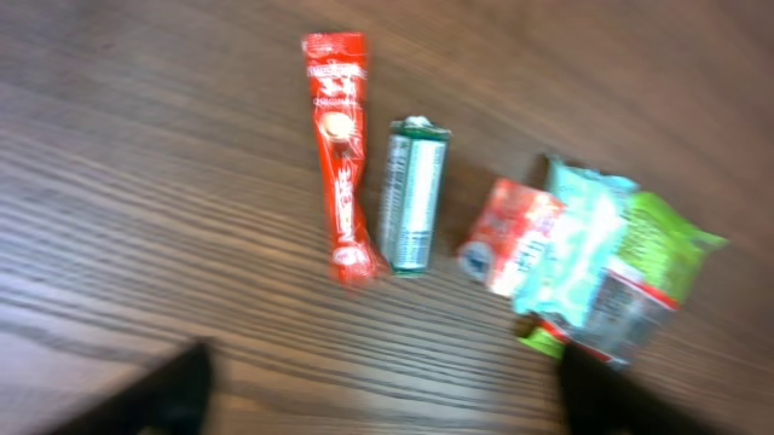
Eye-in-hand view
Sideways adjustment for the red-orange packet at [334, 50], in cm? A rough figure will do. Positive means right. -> -3
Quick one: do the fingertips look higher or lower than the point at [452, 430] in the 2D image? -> Higher
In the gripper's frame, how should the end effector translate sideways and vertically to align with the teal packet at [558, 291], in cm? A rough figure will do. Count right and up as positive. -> (13, -11)
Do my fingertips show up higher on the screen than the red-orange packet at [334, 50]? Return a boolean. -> False
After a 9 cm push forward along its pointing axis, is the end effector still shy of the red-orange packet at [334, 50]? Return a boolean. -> True
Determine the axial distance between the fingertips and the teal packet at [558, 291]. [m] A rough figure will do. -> 0.18
